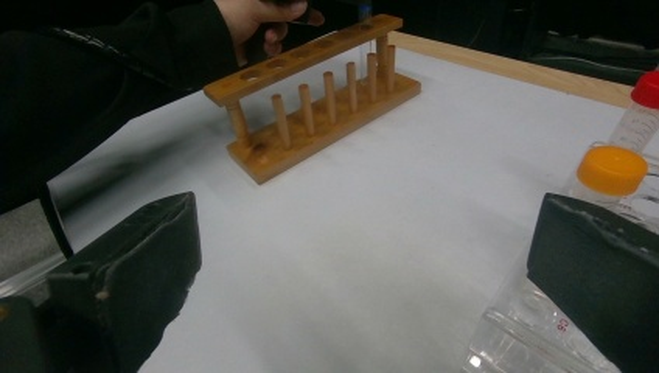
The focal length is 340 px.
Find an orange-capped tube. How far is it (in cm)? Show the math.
Position in the image: (611, 176)
Edges: (601, 193), (623, 149)
Size in the image = √((623 − 601)² + (193 − 149)²) = 49 px
Real size ≈ 2.1 cm
Depth = focal length × real size / size in the image = 340 × 2.1 / 49 = 14.6 cm
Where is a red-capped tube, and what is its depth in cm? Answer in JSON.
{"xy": [642, 97], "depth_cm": 16.9}
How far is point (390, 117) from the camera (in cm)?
39.6
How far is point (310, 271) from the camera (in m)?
0.257
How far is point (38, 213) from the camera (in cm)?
131.5
